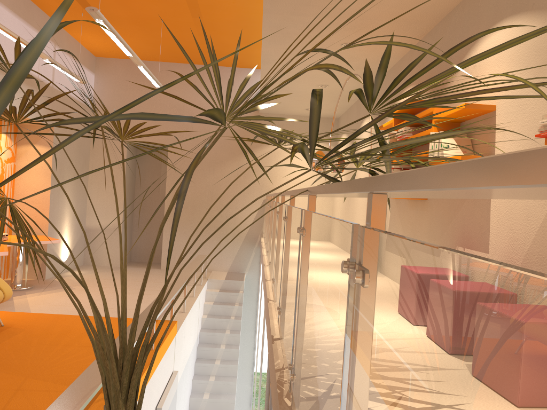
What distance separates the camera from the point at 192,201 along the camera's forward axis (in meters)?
9.87

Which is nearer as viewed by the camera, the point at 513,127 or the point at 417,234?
the point at 513,127

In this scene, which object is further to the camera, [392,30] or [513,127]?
[392,30]

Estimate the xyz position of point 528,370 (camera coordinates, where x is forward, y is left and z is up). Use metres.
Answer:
(0.30, -0.16, -0.11)

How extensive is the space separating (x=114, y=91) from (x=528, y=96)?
943 cm

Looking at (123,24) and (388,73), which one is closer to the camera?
(388,73)

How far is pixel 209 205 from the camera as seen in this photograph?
32.4ft

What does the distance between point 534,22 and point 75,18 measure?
6.96m

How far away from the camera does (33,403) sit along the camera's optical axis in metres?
3.21

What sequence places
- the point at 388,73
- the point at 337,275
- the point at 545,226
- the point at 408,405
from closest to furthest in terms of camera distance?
the point at 408,405 < the point at 337,275 < the point at 545,226 < the point at 388,73

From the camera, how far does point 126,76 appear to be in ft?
32.1

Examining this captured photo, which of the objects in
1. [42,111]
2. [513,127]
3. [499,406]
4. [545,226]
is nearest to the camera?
[499,406]

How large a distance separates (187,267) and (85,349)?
3.22m

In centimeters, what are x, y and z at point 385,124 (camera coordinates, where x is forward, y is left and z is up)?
(530, -126, 90)

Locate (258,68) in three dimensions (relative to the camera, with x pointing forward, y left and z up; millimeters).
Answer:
(9829, 316, 2832)

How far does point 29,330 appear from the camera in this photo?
4789 millimetres

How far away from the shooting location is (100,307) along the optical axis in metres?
6.44

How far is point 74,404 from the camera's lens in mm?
2589

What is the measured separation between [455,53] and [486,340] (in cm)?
416

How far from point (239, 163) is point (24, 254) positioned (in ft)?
14.2

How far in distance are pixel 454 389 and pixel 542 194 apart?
0.20 metres

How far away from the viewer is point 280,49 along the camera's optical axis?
221 inches

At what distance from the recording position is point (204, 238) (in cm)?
989
